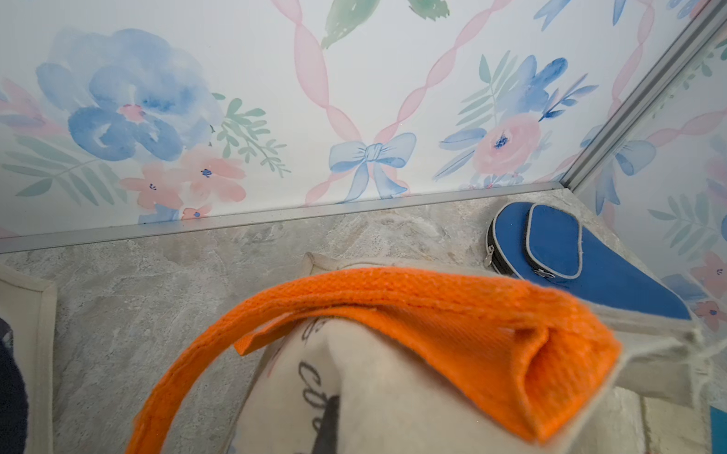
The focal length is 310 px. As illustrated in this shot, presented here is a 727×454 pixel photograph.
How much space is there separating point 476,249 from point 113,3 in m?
0.507

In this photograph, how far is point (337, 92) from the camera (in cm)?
38.6

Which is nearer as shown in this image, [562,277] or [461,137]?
[562,277]

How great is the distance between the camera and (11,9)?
236mm

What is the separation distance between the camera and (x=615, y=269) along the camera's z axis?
1.661 feet

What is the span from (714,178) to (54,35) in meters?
0.884

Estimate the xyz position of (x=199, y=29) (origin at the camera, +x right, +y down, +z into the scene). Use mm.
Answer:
(-157, -177, 292)

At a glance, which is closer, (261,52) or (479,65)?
(261,52)

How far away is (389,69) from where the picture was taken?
0.391 meters

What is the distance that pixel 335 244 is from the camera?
0.439 meters

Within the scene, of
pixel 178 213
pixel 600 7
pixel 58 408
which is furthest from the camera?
pixel 600 7

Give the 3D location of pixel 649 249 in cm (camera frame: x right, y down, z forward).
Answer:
(54.5, 4.1, 62.5)

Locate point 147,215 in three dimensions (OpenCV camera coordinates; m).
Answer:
(-0.291, -0.015, 0.401)

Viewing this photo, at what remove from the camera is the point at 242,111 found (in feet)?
1.176

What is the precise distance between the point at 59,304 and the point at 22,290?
3.2 cm

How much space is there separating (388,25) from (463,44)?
11.1cm

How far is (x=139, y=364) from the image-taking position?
0.292 metres

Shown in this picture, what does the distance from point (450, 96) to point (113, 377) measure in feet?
1.657

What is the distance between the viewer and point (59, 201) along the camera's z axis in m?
0.346

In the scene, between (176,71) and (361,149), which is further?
(361,149)

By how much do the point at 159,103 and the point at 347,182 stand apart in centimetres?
26.3

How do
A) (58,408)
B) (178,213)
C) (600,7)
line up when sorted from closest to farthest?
(58,408), (178,213), (600,7)

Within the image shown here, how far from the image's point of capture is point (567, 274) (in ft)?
1.511
